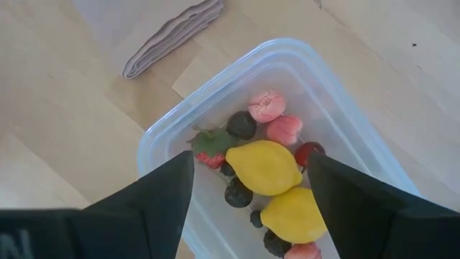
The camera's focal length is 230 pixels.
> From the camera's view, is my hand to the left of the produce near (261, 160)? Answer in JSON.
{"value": true}
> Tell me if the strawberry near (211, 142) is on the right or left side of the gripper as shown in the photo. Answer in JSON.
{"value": "left"}
